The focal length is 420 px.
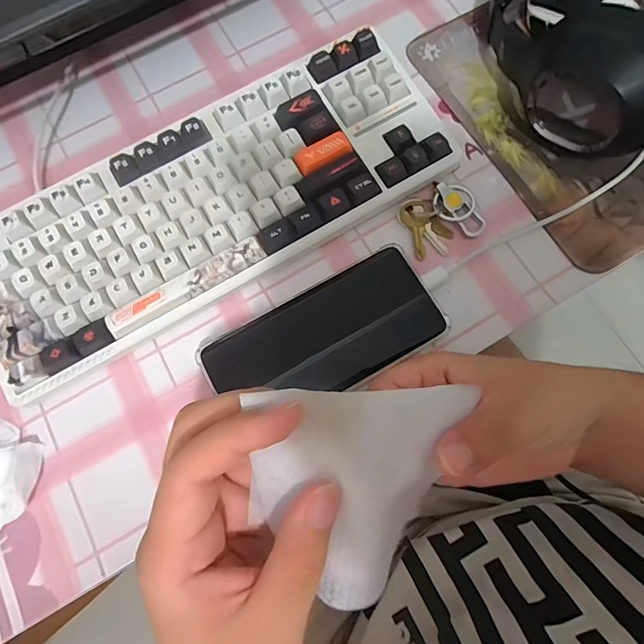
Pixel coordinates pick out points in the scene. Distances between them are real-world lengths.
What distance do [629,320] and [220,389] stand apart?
112.2 cm

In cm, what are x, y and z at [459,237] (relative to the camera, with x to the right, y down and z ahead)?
(10.2, -6.3, 31.5)

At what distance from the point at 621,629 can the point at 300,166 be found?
34.3cm

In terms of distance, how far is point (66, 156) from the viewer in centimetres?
34.4

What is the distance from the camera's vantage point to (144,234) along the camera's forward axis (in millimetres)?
295

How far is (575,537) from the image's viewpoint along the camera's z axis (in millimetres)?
306

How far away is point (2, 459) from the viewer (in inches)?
11.02

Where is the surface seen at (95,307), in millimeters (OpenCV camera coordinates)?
(-152, -11, 285)

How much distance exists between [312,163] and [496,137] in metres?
0.150

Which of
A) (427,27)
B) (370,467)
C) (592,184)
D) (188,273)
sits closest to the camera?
(370,467)

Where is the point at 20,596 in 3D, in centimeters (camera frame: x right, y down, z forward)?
(-19.1, 17.3, 27.2)

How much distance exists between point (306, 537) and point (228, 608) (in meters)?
0.042

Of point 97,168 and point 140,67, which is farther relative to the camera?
point 140,67

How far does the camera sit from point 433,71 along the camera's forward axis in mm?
349

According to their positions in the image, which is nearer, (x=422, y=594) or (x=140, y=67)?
(x=422, y=594)

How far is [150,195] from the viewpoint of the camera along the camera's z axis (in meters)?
0.298

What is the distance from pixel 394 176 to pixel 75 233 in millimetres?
228

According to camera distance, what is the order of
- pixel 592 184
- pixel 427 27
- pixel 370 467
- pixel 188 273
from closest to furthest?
pixel 370 467 → pixel 188 273 → pixel 592 184 → pixel 427 27

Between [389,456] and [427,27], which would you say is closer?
[389,456]

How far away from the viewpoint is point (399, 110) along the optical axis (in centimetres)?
31.4

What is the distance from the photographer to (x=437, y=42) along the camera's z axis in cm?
35.5

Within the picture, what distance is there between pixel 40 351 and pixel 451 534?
0.330m

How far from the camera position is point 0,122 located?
355 millimetres
